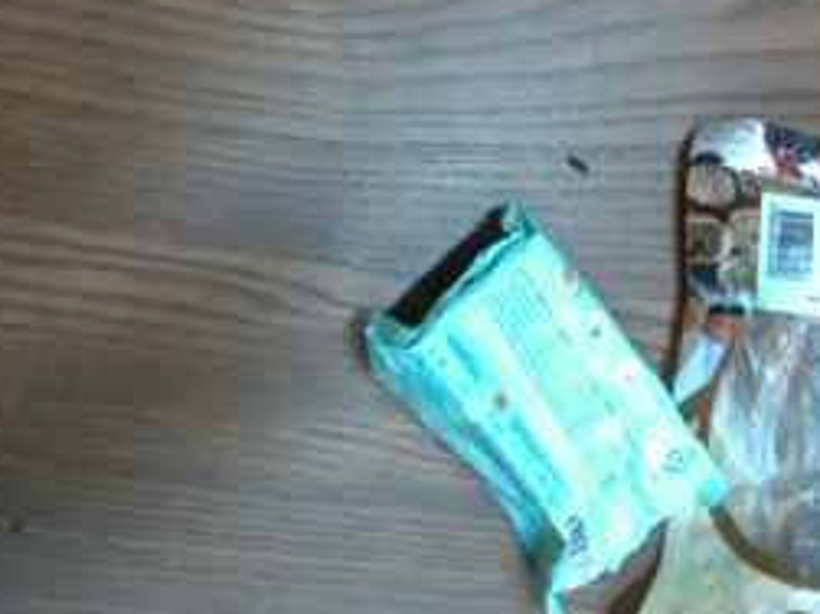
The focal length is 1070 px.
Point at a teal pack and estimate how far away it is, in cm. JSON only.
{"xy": [517, 370], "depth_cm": 33.8}
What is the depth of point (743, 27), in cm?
38.7
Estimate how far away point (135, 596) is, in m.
0.343
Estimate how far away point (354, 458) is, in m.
0.357
